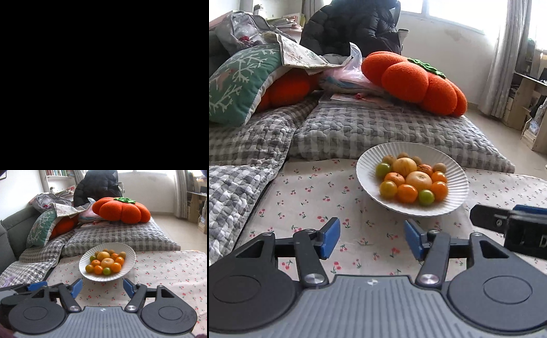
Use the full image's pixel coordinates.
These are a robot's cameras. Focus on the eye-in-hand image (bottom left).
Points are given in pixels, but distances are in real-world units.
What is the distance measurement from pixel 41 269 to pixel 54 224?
319mm

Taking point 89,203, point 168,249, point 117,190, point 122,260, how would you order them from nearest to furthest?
point 122,260 < point 168,249 < point 117,190 < point 89,203

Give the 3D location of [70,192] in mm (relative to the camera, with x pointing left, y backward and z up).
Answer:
(481, -1138, 975)

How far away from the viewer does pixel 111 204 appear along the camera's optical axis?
1.468 ft

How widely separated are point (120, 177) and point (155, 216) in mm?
1187

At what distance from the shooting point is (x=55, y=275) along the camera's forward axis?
1.324 feet

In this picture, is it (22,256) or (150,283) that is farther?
(22,256)

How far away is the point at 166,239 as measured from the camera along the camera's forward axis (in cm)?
36.6

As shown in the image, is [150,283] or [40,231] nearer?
[150,283]

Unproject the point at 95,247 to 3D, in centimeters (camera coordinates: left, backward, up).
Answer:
(3.2, -43.1, 4.6)

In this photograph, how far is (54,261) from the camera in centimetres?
44.4

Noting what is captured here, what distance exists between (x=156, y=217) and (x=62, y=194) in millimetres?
1949

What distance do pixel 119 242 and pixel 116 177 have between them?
1175 mm

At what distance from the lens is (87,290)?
1.011 ft

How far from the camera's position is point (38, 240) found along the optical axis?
0.495 meters

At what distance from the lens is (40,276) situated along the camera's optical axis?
36.4 centimetres

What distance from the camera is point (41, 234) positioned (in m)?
0.492
